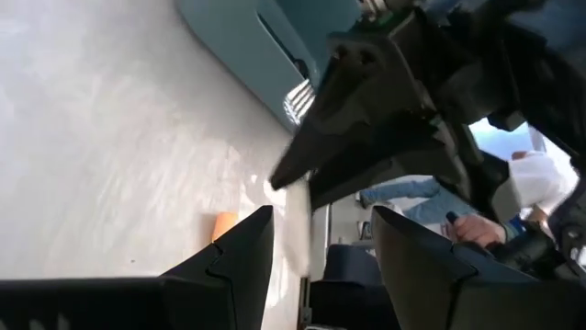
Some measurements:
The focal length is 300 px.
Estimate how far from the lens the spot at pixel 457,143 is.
about 15.0 centimetres
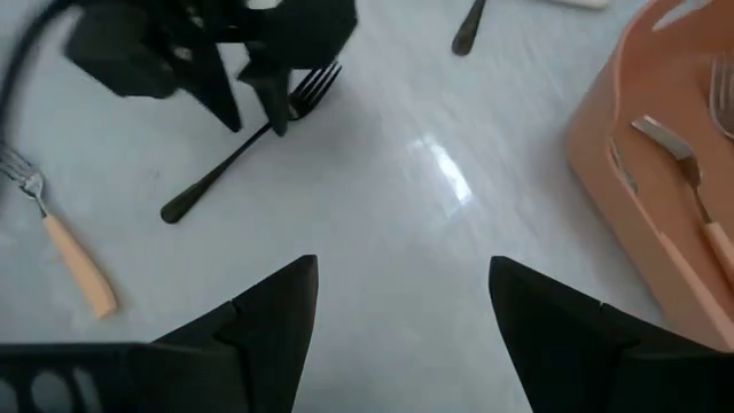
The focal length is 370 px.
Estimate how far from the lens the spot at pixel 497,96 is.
about 30.8 centimetres
